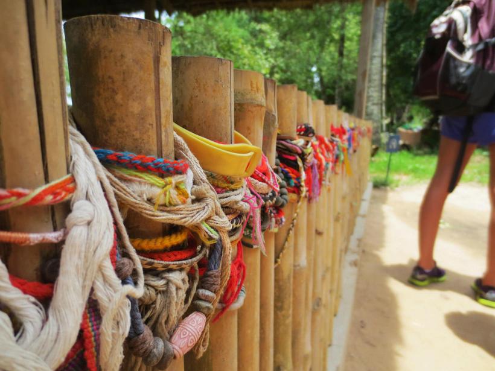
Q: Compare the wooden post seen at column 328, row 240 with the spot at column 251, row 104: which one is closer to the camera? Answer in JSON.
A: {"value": "spot at column 251, row 104"}
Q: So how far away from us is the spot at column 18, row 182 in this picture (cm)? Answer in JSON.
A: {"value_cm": 86.7}
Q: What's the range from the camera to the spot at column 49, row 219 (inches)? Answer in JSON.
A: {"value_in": 35.0}
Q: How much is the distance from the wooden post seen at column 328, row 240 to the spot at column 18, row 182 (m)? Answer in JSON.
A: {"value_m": 1.364}
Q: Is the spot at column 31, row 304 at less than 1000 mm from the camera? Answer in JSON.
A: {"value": true}
